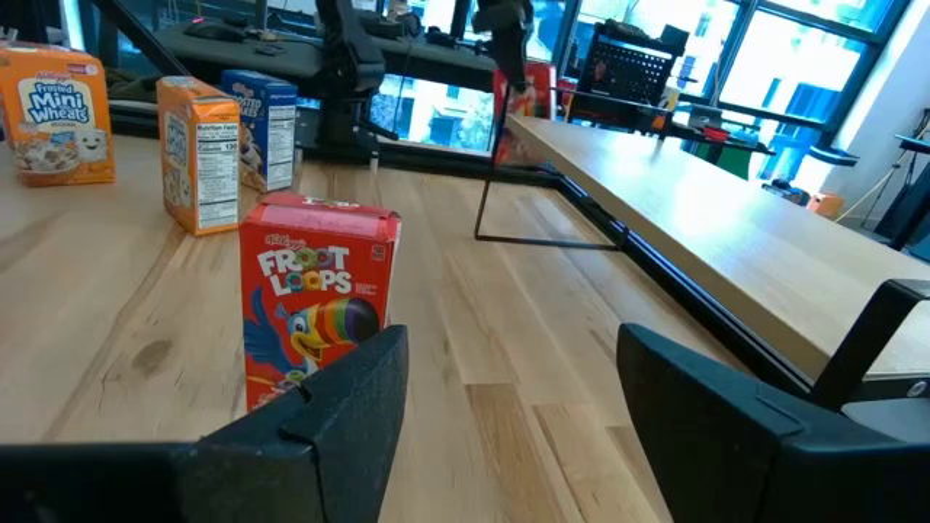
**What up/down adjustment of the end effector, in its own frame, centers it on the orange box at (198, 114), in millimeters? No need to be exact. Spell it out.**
up: thirty-four millimetres

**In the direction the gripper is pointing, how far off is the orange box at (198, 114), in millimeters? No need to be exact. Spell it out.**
three hundred three millimetres

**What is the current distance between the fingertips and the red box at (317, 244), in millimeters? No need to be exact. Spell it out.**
one hundred forty-nine millimetres

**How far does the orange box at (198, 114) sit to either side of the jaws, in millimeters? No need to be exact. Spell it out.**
left: two hundred thirty-seven millimetres

